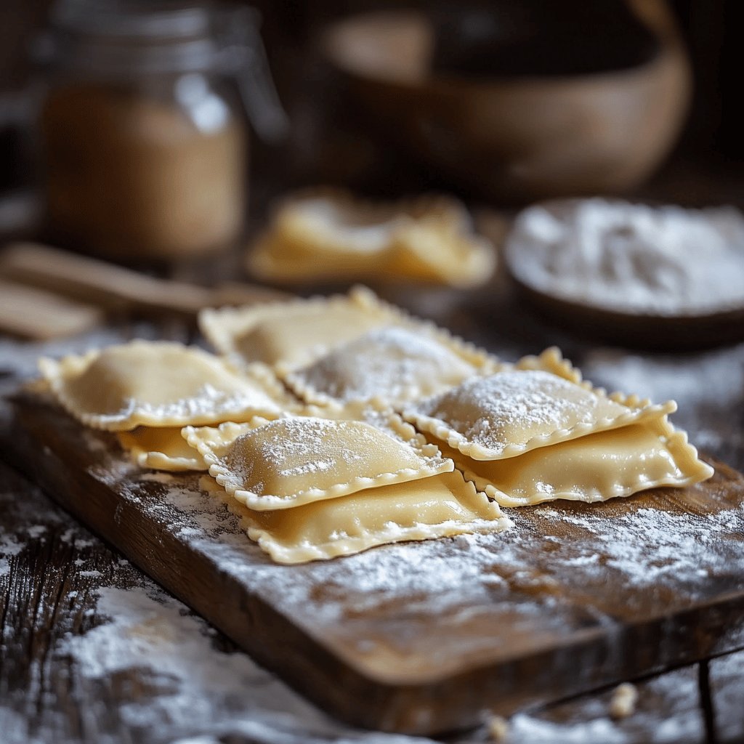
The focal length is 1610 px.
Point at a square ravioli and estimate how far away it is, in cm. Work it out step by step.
Location: (375, 519)
Edge pixels: (248, 534), (495, 503)
Size in pixels = sqrt((495 - 248)^2 + (534 - 503)^2) = 249 px
Physical size: about 6.0 cm
Depth = focal length * physical size / size in pixels = 1610 * 6.0 / 249 = 38.8 cm
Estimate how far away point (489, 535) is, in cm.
38.9
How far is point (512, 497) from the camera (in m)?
0.402
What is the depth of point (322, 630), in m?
0.350
